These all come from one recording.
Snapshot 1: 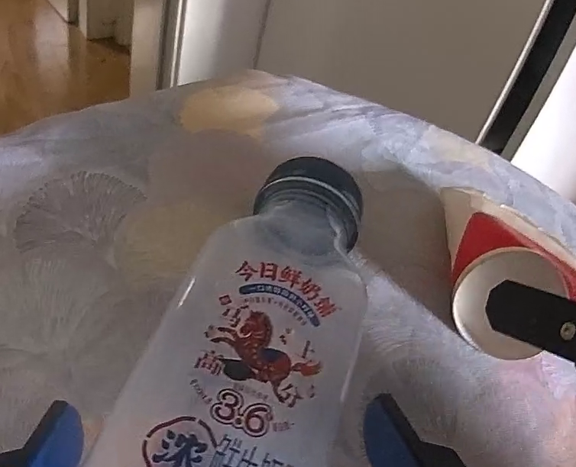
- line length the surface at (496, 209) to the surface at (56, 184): 0.196 meters
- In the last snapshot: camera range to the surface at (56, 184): 0.176 meters
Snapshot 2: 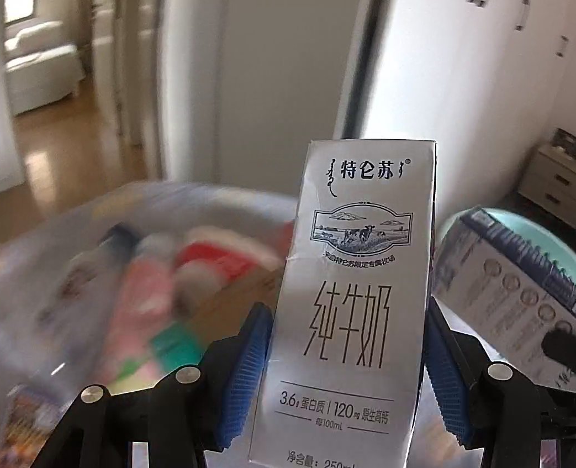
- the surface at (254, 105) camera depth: 0.873 meters
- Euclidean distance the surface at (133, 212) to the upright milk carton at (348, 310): 0.315 meters
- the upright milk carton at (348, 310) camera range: 0.106 meters
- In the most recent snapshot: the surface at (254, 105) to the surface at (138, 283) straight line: 0.743 meters
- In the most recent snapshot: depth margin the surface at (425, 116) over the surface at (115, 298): 0.522 meters
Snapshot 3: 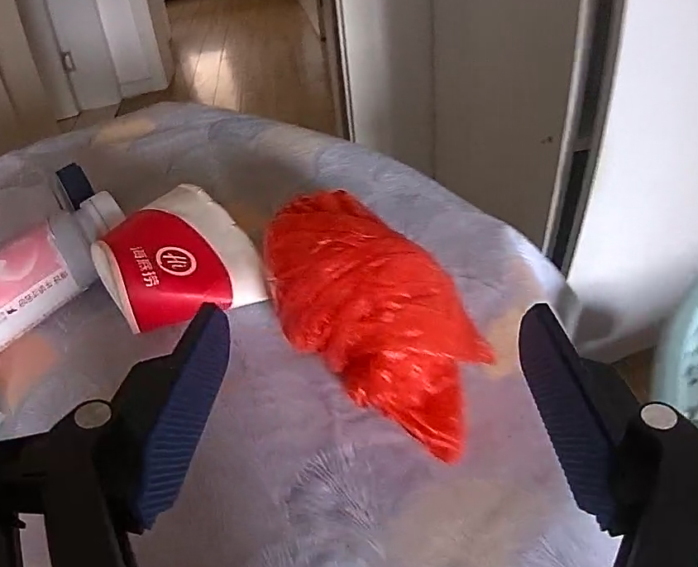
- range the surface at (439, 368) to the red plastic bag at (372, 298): 0.035 meters
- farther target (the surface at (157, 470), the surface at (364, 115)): the surface at (364, 115)
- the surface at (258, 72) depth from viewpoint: 2.161 meters
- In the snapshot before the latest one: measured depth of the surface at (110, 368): 0.178 meters
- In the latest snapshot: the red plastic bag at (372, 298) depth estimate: 0.185 meters
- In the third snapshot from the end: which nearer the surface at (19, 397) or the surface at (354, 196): the surface at (19, 397)
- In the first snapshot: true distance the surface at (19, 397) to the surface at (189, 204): 0.101 meters
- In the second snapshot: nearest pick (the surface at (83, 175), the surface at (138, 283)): the surface at (138, 283)
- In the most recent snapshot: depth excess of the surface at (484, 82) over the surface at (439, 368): 0.572 meters
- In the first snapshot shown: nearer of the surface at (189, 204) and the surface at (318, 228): the surface at (318, 228)
